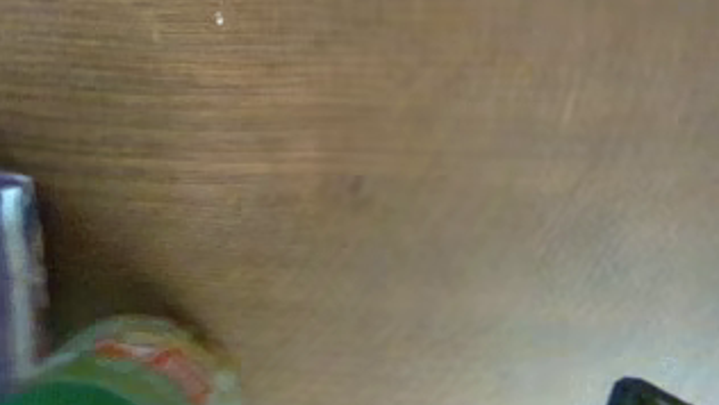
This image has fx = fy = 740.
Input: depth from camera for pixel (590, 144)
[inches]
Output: It's roughly 9.1 in from the lens.
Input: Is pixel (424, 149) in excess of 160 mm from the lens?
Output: Yes.
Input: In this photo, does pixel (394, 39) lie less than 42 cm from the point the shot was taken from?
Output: Yes.
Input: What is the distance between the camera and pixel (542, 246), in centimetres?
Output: Approximately 23.6 cm.
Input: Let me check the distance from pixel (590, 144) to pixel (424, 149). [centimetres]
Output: About 4.8 cm.
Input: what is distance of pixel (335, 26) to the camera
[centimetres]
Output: That's 22.4 cm.
